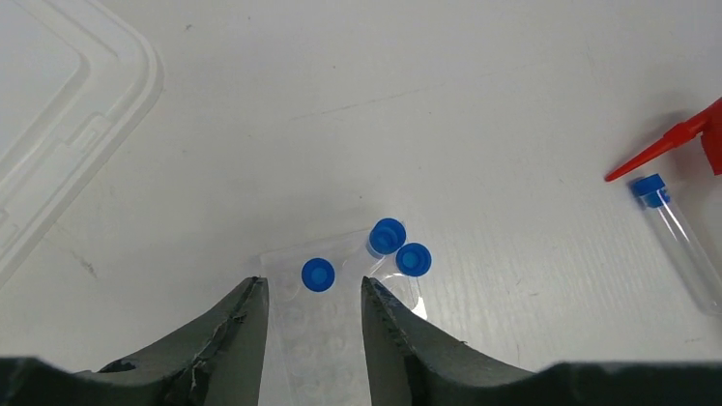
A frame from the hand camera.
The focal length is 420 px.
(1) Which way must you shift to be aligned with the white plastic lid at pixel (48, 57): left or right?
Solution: left
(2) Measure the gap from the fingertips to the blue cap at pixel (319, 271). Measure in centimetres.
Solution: 1.1 cm
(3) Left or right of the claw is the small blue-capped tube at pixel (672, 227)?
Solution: right
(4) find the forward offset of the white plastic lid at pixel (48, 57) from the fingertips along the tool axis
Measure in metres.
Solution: 0.170 m
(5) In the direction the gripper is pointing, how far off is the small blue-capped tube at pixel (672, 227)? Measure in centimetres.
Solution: 7.4 cm
